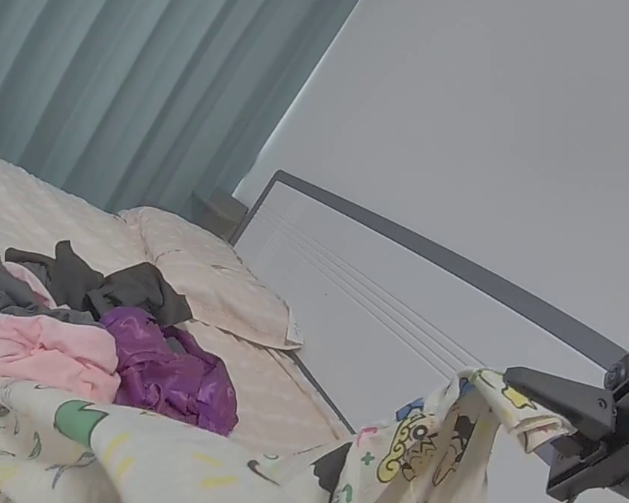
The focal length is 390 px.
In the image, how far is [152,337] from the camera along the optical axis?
1.531 ft

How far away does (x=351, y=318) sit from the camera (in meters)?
0.969

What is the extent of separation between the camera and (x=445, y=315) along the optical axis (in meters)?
0.804

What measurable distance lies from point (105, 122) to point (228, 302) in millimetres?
1007

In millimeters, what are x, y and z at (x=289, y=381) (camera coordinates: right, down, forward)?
(-53, 311, 917)

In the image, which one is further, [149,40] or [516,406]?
[149,40]

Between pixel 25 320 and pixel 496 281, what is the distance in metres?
0.788

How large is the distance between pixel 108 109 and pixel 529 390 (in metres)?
1.613

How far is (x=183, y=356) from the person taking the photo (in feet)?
1.609

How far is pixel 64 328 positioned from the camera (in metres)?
0.349

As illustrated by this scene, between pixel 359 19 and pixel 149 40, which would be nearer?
pixel 149 40

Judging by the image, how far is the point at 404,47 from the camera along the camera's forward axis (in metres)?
1.329

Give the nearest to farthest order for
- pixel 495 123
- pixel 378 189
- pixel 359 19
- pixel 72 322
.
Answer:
1. pixel 72 322
2. pixel 495 123
3. pixel 378 189
4. pixel 359 19

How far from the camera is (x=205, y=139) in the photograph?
5.507ft

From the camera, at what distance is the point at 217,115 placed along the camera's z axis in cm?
165.5

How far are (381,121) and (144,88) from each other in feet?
3.094

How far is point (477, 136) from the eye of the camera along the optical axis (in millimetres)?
956

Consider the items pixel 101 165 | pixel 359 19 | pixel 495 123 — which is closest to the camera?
pixel 495 123

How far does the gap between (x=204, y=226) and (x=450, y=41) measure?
1193 millimetres

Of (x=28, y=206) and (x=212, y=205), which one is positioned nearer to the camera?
(x=28, y=206)

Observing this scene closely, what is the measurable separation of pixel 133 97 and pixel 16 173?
62.8cm

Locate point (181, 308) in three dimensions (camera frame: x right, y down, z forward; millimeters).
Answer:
(-256, 113, 726)

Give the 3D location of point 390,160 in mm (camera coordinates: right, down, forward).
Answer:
(228, -263, 1148)
